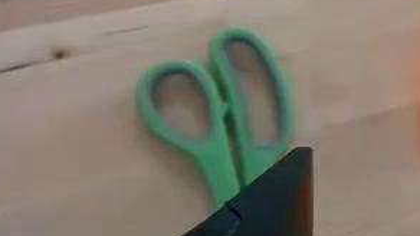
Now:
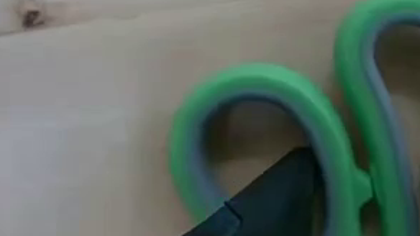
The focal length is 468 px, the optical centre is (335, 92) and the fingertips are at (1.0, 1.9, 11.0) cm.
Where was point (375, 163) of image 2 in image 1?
[229, 98]
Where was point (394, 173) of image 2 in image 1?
[237, 102]
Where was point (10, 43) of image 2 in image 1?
[48, 66]
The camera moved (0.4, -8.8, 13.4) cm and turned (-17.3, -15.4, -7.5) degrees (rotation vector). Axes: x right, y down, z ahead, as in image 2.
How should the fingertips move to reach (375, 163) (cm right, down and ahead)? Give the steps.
Match in image 1: (229, 98)
Lens distortion: small
Corrected for the turn = (229, 98) rotated by (17.3, 15.4, 7.5) degrees = (365, -52)
Parallax in y = -52 - 163 = -215 px
Pixels from centre = -52 - 92 = -144 px
Depth = (focal length * move down - pixels from centre * move ahead) / parallax = (468 * (-8.8) - (-144) * 13.4) / (-215) = (-4118.4 - (-1929.6)) / (-215) = -2188.8 / (-215) = 10.2 cm
Right of the camera = (x - centre x) * depth / focal length = (375 - 335) * 10.2 / 468 = 0.9 cm
Down from the camera = (y - centre y) * depth / focal length = (163 - 92) * 10.2 / 468 = 1.5 cm
Offset = (right, down, depth) - fingertips = (0.9, 1.5, 10.2) - (1.0, 1.9, 11.0) = (-0.1, -0.4, -0.8) cm
Between the fingers? yes
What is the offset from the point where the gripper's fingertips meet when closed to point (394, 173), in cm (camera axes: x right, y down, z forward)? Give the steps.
Match in image 1: (237, 102)
Lens distortion: small
Corrected for the turn = (237, 102) rotated by (17.3, 15.4, 7.5) degrees = (372, -47)
Parallax in y = -47 - 173 = -220 px
Pixels from centre = -47 - 92 = -139 px
Depth = (focal length * move down - pixels from centre * move ahead) / parallax = (468 * (-8.8) - (-139) * 13.4) / (-220) = (-4118.4 - (-1862.6)) / (-220) = -2255.8 / (-220) = 10.3 cm
Right of the camera = (x - centre x) * depth / focal length = (394 - 335) * 10.3 / 468 = 1.3 cm
Down from the camera = (y - centre y) * depth / focal length = (173 - 92) * 10.3 / 468 = 1.8 cm
Offset = (right, down, depth) - fingertips = (1.3, 1.8, 10.3) - (1.0, 1.9, 11.0) = (0.3, -0.1, -0.7) cm
Between the fingers? yes
